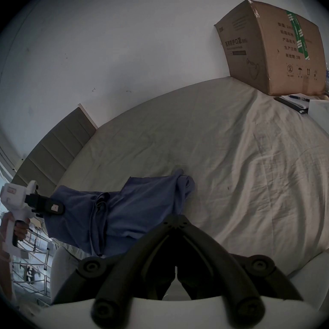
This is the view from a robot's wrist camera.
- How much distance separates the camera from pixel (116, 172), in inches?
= 16.2
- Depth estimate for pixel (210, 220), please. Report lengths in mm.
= 187
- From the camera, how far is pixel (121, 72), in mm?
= 851
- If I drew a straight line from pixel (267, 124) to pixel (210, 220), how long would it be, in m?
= 0.323
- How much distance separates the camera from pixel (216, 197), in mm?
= 209
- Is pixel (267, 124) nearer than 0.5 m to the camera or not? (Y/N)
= Y.
